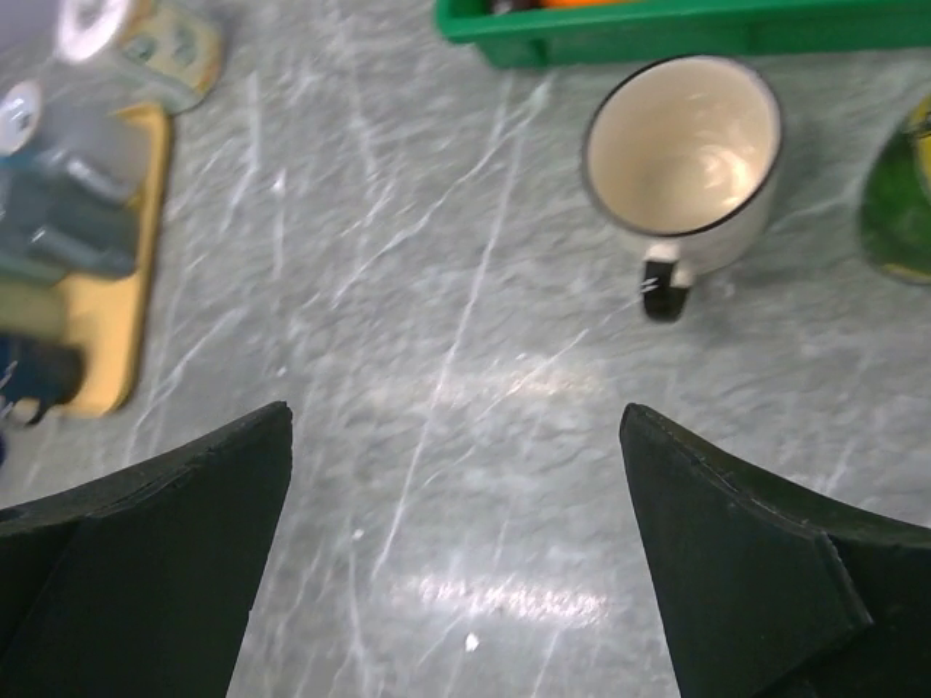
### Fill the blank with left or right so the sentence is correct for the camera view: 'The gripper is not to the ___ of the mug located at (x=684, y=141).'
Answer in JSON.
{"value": "right"}

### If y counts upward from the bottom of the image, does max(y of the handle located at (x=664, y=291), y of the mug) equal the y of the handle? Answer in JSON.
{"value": "no"}

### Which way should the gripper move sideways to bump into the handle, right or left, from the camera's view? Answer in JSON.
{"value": "right"}

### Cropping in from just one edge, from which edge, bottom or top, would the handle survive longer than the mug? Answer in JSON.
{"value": "top"}

